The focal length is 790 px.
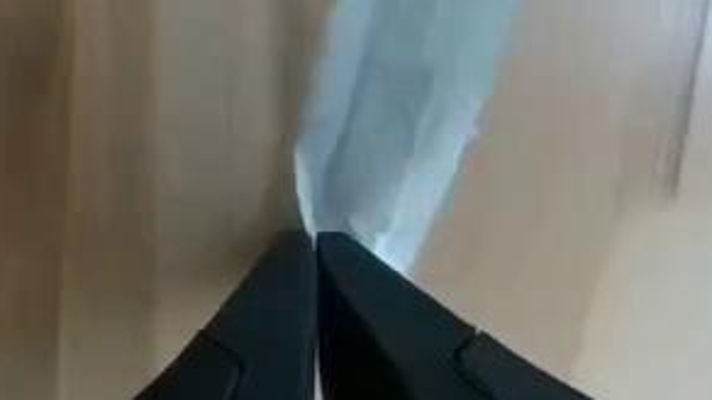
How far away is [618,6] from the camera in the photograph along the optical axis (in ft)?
0.414

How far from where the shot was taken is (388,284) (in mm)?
90

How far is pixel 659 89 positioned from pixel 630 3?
1.6cm

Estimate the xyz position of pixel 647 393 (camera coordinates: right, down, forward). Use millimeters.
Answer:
(52, 35, 154)

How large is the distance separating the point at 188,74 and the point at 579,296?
0.078m

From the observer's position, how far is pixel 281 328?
7.7 centimetres

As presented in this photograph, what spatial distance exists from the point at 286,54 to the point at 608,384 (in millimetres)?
86

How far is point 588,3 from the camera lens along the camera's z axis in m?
0.124

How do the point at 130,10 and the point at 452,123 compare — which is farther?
the point at 452,123

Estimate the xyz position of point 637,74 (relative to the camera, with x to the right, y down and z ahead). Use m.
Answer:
(0.044, -0.020, 0.132)

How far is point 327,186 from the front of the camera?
11.2cm

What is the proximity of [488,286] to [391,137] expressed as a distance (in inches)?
1.26

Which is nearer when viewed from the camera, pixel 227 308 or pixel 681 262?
pixel 227 308

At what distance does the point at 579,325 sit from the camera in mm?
141

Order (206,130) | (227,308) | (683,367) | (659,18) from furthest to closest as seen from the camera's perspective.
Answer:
(683,367)
(659,18)
(206,130)
(227,308)

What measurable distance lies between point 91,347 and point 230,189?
0.028 metres

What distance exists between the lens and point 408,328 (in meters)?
0.078

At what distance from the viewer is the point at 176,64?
0.098m

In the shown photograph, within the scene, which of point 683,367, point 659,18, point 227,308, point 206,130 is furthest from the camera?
point 683,367

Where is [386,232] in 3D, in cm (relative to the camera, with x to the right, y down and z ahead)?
(0.4, 0.5, 11.8)

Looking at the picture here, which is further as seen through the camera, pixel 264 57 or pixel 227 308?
pixel 264 57

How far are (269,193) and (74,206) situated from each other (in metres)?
0.026

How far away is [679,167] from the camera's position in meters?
0.142
